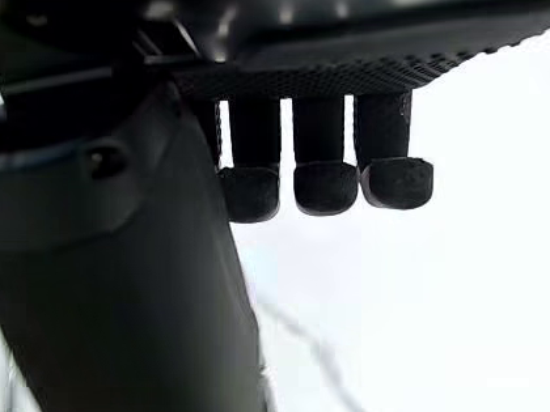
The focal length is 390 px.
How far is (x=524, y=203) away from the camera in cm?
44.2

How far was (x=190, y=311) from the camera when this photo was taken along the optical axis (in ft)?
0.206

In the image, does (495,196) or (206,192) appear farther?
(495,196)

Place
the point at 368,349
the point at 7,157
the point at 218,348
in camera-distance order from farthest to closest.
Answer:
the point at 368,349 > the point at 218,348 > the point at 7,157

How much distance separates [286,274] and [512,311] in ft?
0.788

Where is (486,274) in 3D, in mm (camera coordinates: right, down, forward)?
(228, 73, 419)

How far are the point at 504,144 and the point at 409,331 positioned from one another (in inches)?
10.16

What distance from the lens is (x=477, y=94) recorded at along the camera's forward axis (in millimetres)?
503

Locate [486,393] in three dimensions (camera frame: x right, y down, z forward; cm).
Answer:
(20.5, 18.2, 37.7)

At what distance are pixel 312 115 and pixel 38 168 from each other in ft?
0.319

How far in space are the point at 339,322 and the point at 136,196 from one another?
0.398 m

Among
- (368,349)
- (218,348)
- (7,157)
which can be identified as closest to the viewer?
(7,157)

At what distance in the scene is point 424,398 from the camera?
38.3 cm

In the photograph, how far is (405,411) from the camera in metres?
0.381

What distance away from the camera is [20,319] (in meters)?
0.055

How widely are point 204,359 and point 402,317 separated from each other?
1.275 ft

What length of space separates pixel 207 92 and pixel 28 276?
0.047m

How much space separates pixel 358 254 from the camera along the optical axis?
1.463 ft

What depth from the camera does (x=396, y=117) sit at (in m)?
0.123

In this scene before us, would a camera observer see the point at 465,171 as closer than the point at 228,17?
No

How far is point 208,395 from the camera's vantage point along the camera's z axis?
0.068 metres

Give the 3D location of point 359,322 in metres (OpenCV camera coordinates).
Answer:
(0.090, 0.124, 0.418)

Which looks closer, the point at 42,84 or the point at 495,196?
the point at 42,84
